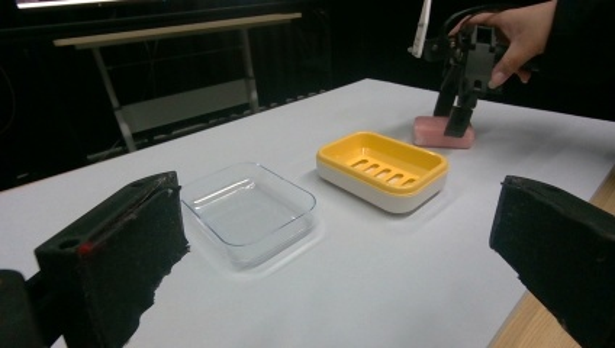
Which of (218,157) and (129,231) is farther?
(218,157)

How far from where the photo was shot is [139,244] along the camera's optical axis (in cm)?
7.2

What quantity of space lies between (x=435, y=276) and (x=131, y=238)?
234mm

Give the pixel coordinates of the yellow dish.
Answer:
(380, 170)

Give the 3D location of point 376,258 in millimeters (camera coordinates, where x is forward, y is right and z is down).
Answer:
(264, 59, 72)

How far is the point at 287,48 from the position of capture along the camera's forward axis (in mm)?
2118

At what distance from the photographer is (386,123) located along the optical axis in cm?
52.2

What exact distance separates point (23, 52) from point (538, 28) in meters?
1.787

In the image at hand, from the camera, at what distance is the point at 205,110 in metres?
1.912

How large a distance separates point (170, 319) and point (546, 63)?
454 mm

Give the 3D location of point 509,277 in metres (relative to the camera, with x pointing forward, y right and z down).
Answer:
(0.239, 0.156, 0.080)

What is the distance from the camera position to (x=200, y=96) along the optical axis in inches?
73.49

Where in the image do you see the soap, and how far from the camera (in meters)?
(435, 134), 0.424 meters

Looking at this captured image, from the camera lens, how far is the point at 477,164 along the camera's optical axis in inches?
15.38

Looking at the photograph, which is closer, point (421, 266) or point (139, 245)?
point (139, 245)

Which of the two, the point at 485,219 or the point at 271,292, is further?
the point at 485,219

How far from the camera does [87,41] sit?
1.030 meters

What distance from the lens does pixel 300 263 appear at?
26.6cm

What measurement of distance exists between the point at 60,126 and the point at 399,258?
5.803ft
